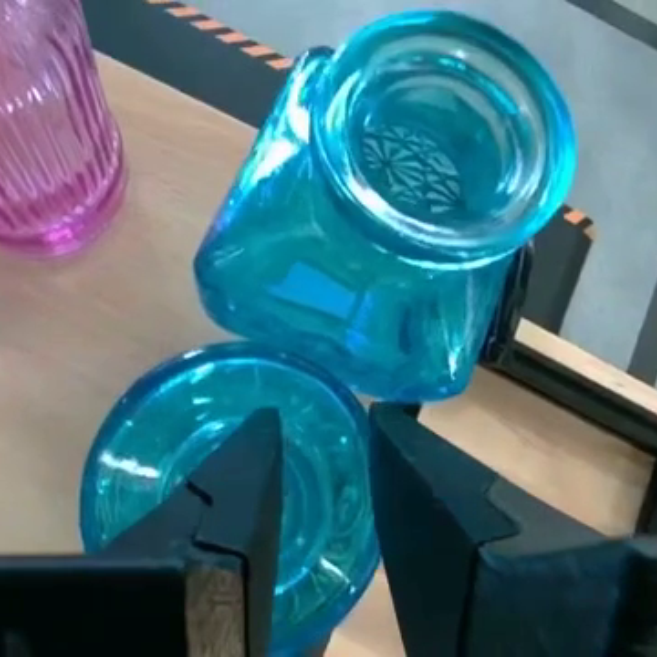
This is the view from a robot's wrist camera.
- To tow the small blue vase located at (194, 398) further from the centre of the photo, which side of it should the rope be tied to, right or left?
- left
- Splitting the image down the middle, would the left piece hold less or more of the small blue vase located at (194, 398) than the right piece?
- more
